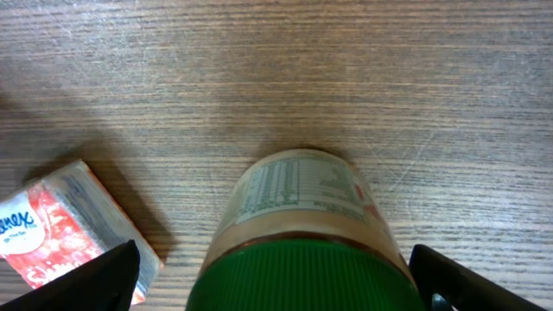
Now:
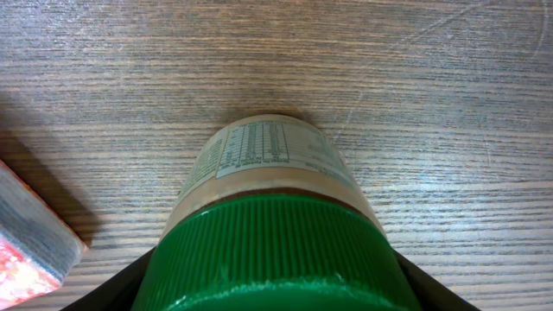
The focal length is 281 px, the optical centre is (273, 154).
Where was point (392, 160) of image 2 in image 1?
[462, 196]
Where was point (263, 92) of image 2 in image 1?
[335, 130]
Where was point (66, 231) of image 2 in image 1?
[148, 248]
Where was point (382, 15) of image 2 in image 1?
[457, 59]
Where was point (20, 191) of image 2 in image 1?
[115, 212]
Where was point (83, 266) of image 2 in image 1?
[159, 280]
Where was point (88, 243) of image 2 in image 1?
[164, 260]
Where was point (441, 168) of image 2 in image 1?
[518, 207]
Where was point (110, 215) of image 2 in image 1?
[185, 236]
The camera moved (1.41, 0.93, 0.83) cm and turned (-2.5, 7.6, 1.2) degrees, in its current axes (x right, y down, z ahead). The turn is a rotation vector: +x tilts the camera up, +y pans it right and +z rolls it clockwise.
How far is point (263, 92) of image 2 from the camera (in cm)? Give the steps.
In image 1: (335, 130)
Lens distortion: small
With the camera's turn undone = (335, 130) rotated by (2.5, -7.6, -1.2) degrees = (296, 117)
Disparity in x = 296 - 263 = 33 px
Pixels from centre = 296 - 273 = 23 px
Depth = (focal length * move right - pixels from centre * move ahead) / disparity = (281 * 1.41 - 23 * 0.83) / 33 = (396.21 - 19.09) / 33 = 377.12 / 33 = 11.4 cm
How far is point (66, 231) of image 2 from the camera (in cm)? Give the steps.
In image 1: (148, 248)
Lens distortion: small
With the camera's turn undone = (148, 248) rotated by (2.5, -7.6, -1.2) degrees = (105, 244)
Disparity in x = 105 - 66 = 39 px
Pixels from centre = 105 - 273 = -168 px
Depth = (focal length * move right - pixels from centre * move ahead) / disparity = (281 * 1.41 - (-168) * 0.83) / 39 = (396.21 - (-139.44)) / 39 = 535.65 / 39 = 13.7 cm
